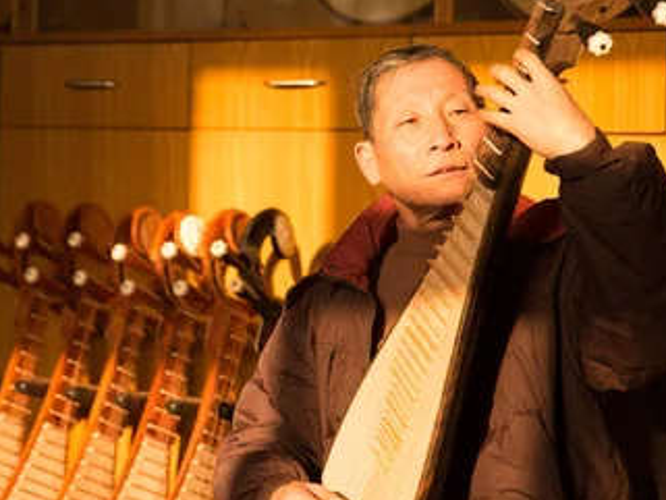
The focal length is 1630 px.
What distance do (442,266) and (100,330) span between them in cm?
146

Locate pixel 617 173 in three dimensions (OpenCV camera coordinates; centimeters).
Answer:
(29, -8, 169)

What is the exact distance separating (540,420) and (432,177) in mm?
357

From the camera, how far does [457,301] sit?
1844 mm

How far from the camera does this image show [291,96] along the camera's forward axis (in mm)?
3078

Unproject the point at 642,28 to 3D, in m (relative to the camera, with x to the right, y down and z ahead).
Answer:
(0.50, -0.36, 2.68)

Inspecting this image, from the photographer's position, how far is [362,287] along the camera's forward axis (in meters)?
2.12

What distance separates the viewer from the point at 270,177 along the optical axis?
311cm

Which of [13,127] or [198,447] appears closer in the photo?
[198,447]

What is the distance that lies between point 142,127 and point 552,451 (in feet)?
5.18

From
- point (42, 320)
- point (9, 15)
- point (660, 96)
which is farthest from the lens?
point (9, 15)

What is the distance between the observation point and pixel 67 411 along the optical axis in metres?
3.13

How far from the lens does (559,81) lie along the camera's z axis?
175 cm

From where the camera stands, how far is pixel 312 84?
302 cm

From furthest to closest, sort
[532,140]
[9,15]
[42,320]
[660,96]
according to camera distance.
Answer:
1. [9,15]
2. [42,320]
3. [660,96]
4. [532,140]

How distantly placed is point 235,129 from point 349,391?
113 cm

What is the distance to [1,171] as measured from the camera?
3.46m

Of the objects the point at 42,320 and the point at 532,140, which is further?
the point at 42,320

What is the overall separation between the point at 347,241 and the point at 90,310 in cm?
106

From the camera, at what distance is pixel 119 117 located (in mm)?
3291

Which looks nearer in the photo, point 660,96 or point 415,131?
point 415,131

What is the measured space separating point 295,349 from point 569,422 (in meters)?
0.44

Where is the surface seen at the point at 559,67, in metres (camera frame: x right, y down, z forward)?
(0.24, -0.20, 1.78)
